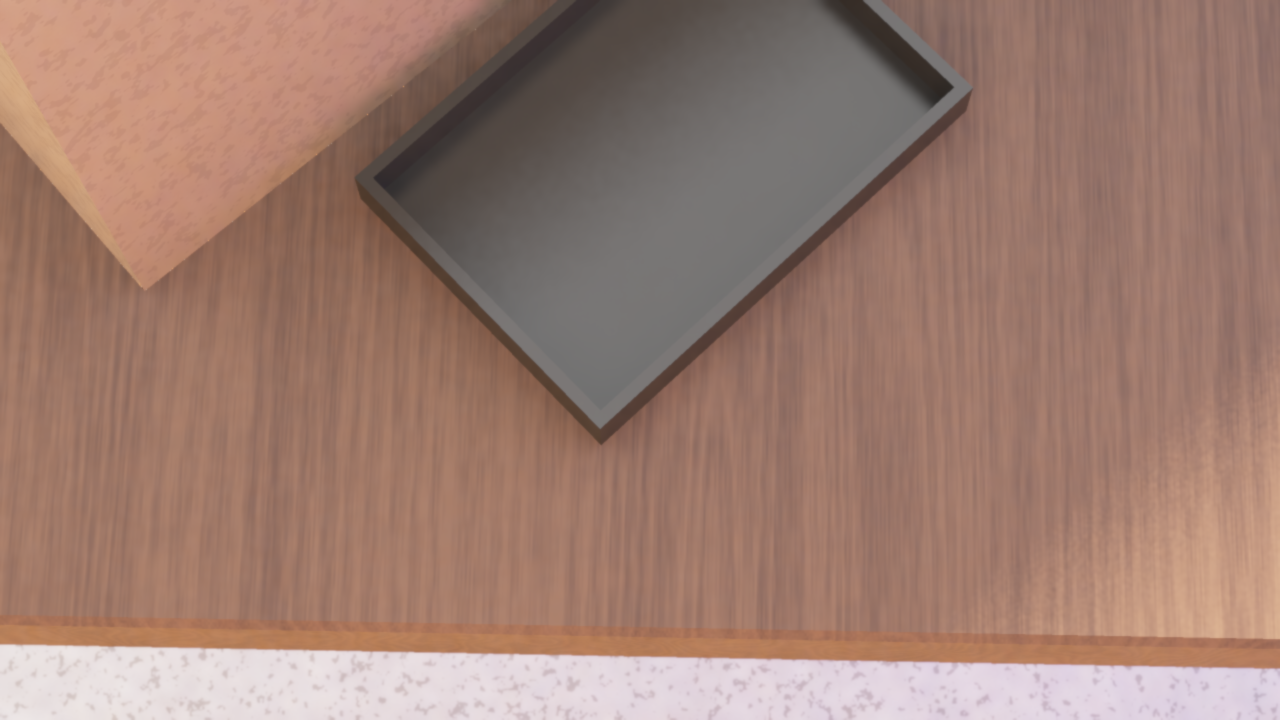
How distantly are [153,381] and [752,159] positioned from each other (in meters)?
0.15

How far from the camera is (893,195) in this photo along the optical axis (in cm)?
66.4

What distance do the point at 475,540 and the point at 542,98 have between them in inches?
4.32

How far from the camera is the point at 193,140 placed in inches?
23.99

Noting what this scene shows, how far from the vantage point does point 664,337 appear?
0.65 meters

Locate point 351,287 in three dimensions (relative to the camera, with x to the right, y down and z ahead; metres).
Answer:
(-0.069, -0.017, 0.658)

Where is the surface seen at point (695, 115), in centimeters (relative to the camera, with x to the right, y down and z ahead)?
(1.3, -5.9, 66.7)

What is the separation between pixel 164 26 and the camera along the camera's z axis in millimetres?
555

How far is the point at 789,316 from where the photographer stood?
656 millimetres

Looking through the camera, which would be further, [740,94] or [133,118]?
[740,94]

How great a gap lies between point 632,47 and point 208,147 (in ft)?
0.37

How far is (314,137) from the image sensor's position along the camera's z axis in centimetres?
65.8

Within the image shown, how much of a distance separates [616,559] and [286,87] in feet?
0.43

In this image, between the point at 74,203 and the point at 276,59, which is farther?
the point at 74,203

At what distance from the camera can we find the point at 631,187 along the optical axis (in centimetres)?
66.2

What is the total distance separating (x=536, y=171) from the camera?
26.09 inches

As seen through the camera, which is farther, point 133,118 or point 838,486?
point 838,486

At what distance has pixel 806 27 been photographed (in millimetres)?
673

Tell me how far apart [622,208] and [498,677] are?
0.70 meters

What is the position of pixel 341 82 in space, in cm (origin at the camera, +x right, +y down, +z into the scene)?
(-6.9, -6.5, 64.3)

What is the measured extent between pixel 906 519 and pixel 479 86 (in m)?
0.14
